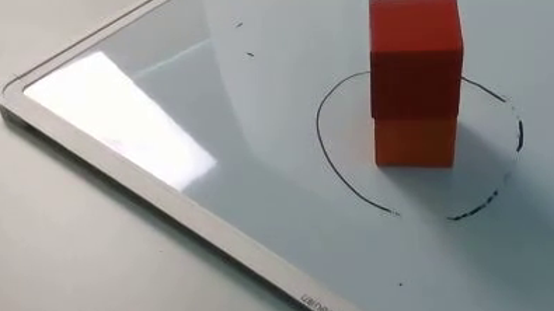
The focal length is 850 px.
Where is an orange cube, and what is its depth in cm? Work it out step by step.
Location: (415, 142)
Edge pixels: (375, 143), (453, 143)
Apparent size = 453 − 375 = 78 px
Physical size ≈ 4.7 cm
Depth = focal length × physical size / apparent size = 850 × 4.7 / 78 = 51.2 cm
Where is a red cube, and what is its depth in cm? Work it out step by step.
Location: (415, 55)
Edge pixels: (370, 56), (462, 56)
Apparent size = 462 − 370 = 92 px
Physical size ≈ 4.8 cm
Depth = focal length × physical size / apparent size = 850 × 4.8 / 92 = 44.3 cm
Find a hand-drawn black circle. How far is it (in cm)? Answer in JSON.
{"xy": [351, 166], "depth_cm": 53.3}
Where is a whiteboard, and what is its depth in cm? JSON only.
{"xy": [183, 151], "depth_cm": 54.5}
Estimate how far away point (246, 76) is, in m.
0.59
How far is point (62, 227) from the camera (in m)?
0.51
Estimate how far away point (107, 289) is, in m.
0.48
